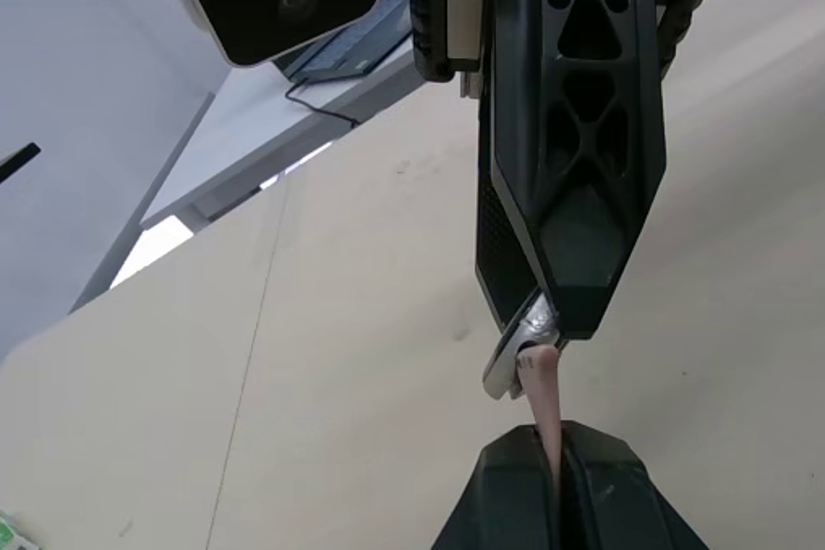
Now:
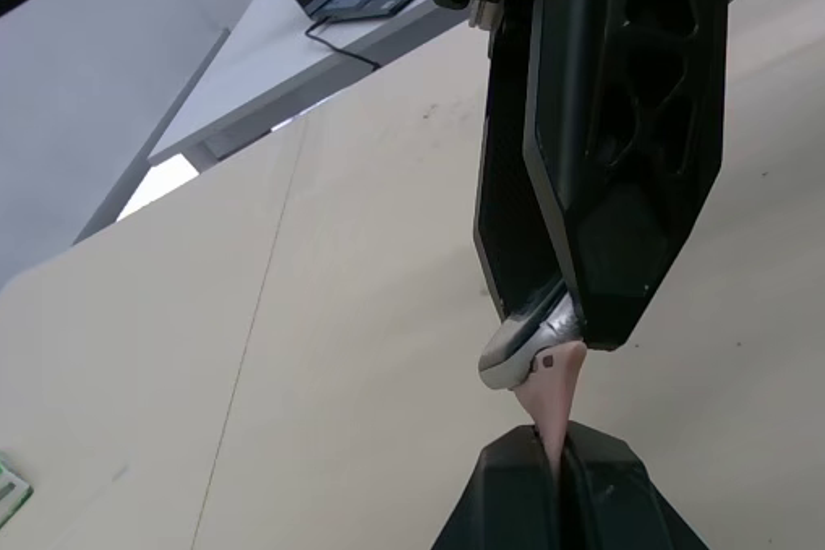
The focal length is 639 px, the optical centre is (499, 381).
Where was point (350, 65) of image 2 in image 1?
[330, 124]
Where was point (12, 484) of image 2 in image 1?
[22, 547]
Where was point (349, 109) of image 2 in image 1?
[328, 168]
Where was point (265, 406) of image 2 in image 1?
[259, 457]
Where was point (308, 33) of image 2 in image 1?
[288, 95]
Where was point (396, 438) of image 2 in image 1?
[381, 480]
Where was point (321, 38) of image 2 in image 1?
[300, 99]
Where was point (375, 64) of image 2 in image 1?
[353, 120]
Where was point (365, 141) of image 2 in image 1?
[344, 198]
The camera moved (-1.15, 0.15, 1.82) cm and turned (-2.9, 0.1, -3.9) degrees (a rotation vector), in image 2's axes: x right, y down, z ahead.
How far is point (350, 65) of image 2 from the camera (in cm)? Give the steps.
Match in image 1: (330, 124)
Lens distortion: small
With the camera's turn undone = (330, 124) rotated by (2.9, -0.1, 3.9) degrees = (344, 74)
Parallax in y = 74 - 65 = 9 px, too small to triangulate
Depth by eye ≈ 78.6 cm
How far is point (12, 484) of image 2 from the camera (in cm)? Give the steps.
Match in image 1: (22, 547)
Lens distortion: too large to triangulate
Depth by eye ≈ 35.5 cm
